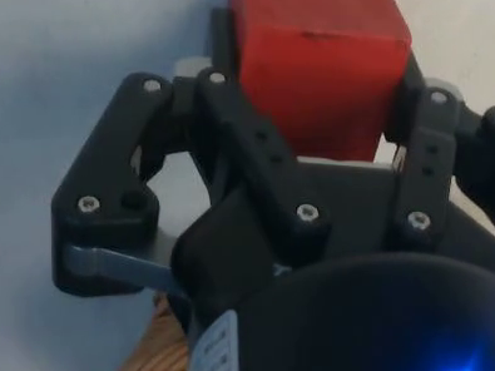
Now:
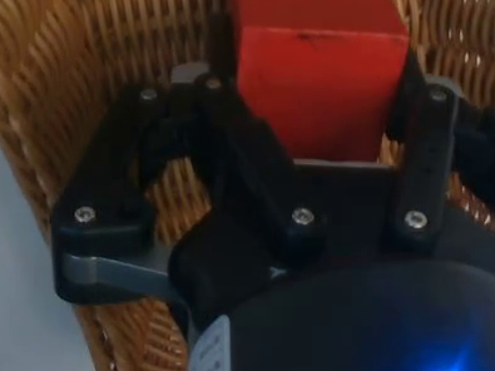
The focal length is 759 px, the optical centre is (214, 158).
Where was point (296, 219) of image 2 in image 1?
moved
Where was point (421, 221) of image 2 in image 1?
moved
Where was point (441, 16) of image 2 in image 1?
out of view
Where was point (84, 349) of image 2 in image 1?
out of view
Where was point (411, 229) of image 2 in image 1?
moved
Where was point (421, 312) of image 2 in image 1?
on the gripper
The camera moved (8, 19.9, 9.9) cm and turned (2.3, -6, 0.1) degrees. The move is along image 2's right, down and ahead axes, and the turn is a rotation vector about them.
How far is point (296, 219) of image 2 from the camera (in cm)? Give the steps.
In image 1: it moved, so can't triangulate
Depth by eye: about 13.4 cm
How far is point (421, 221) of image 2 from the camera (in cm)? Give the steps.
In image 1: it moved, so can't triangulate
Depth by eye: about 13.5 cm
